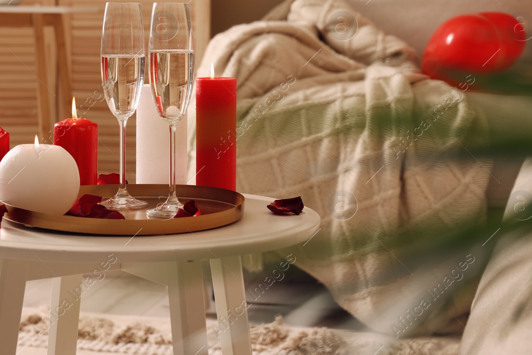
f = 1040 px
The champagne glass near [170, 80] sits 114.1 centimetres from the camera.
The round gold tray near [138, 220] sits 106.9 centimetres from the camera.
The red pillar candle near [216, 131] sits 122.7 centimetres from the camera.
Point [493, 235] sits 54.3 centimetres from the camera.
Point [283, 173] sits 204.9 centimetres from the camera.
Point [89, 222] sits 107.2 centimetres from the camera.
